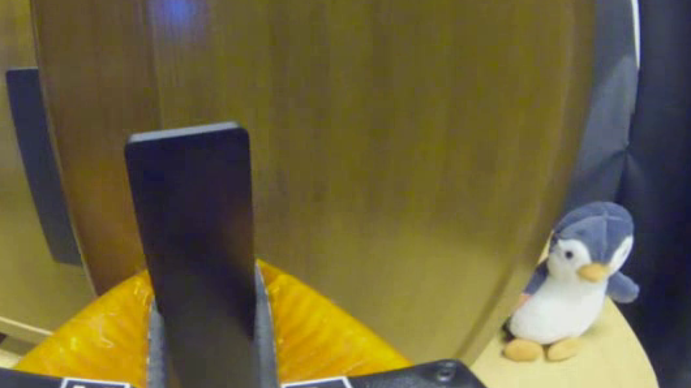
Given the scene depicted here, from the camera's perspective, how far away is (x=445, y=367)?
8.3 cm

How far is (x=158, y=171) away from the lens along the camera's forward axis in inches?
3.63

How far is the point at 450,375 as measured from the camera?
3.15 inches

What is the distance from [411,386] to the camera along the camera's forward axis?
0.077 metres

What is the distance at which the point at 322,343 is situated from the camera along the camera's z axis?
9.7 centimetres
